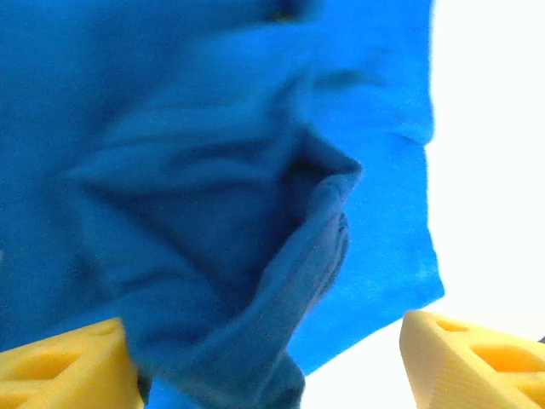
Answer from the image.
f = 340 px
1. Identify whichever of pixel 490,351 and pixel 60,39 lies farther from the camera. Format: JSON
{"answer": "pixel 60,39"}
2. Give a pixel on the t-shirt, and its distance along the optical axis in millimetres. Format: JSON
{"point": [171, 128], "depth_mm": 120}
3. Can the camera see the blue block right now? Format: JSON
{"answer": false}
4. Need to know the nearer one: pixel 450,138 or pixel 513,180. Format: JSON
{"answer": "pixel 450,138"}
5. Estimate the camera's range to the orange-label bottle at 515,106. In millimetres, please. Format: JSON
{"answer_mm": null}
